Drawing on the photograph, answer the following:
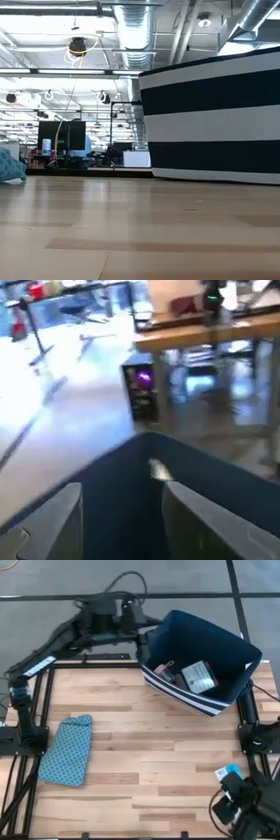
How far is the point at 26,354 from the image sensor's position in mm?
4931

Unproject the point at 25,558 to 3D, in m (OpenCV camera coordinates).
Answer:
(-0.020, 0.024, 0.057)

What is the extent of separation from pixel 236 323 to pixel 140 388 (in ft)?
3.239

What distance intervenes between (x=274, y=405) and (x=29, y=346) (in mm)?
4090

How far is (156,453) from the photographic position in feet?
1.780

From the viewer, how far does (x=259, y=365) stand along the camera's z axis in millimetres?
3109

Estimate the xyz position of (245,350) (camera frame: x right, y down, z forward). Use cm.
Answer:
(88.8, -59.2, 312.2)

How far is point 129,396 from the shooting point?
2.680m

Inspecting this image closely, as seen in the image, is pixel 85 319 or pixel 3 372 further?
pixel 85 319

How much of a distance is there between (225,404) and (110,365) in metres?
1.808

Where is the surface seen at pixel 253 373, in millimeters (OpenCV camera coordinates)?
(972, -399, 3186)

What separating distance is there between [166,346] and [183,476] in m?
1.382

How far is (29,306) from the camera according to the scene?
4.760 m

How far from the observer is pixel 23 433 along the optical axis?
10.322 ft

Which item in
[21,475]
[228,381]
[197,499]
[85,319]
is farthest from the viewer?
[85,319]

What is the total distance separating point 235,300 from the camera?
2013mm

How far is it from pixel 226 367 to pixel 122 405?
98.5cm

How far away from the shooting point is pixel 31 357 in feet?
15.814

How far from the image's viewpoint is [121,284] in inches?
177.80

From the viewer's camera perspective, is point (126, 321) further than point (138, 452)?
Yes

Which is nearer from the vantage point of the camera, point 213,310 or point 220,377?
point 213,310

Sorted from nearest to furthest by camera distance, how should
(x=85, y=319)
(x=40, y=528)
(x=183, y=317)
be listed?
(x=40, y=528) → (x=183, y=317) → (x=85, y=319)

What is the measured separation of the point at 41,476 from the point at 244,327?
1689 millimetres
